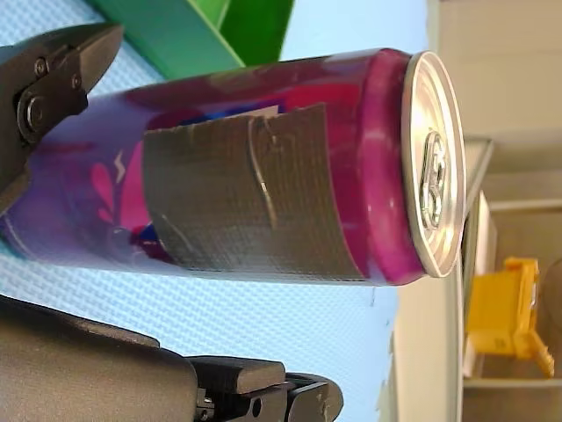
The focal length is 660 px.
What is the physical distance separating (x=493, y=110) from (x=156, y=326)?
83.68 inches

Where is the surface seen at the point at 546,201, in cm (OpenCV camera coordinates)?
(106.3, 6.0, 208.7)

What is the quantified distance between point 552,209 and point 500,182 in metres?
0.32

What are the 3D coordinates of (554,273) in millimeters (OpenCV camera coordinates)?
(1068, 318, 1998)

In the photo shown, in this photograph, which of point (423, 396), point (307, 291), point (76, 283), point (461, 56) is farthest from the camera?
point (461, 56)

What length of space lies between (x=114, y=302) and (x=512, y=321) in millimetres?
1716

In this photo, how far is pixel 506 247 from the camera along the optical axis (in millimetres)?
2169

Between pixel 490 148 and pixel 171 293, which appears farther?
pixel 490 148

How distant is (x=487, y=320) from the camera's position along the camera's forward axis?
1.82 metres

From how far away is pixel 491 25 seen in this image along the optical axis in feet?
7.41

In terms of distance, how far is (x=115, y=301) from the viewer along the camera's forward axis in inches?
12.81

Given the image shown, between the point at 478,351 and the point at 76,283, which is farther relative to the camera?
the point at 478,351

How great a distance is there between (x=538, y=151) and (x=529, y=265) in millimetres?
620

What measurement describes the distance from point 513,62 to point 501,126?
257 mm

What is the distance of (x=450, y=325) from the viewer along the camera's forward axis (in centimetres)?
165.9

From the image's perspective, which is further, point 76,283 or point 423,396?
point 423,396

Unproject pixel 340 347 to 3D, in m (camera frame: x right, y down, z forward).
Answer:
(0.078, 0.150, 0.568)

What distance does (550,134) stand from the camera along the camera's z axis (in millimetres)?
2094

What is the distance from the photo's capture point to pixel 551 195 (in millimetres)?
2180

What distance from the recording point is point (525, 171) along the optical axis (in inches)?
92.39

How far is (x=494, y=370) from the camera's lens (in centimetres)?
201.9

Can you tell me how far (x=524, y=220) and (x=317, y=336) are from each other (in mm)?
1870

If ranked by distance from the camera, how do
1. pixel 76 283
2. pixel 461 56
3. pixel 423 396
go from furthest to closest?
pixel 461 56 → pixel 423 396 → pixel 76 283
